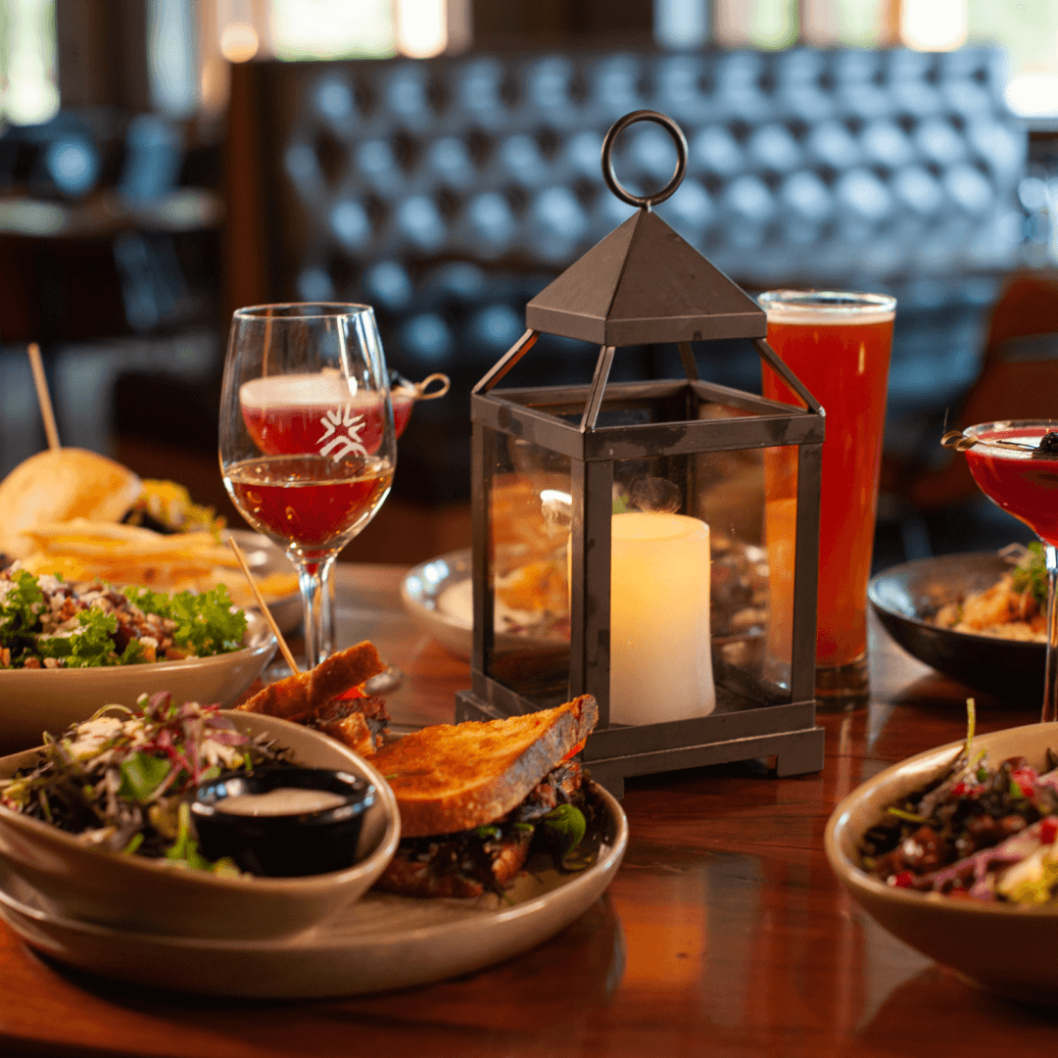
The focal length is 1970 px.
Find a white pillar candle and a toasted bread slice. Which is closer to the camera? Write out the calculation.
White pillar candle: pixel (660, 620), depth ≈ 91.3 cm
Toasted bread slice: pixel (477, 766), depth ≈ 81.0 cm
Comparison: 81.0 < 91.3
Closer: toasted bread slice
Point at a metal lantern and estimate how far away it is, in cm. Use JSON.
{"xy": [647, 523], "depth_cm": 90.4}
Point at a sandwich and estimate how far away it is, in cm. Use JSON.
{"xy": [486, 797], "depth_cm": 78.2}
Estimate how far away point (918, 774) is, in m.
0.786
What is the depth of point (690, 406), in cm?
101.6
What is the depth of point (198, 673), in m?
0.914
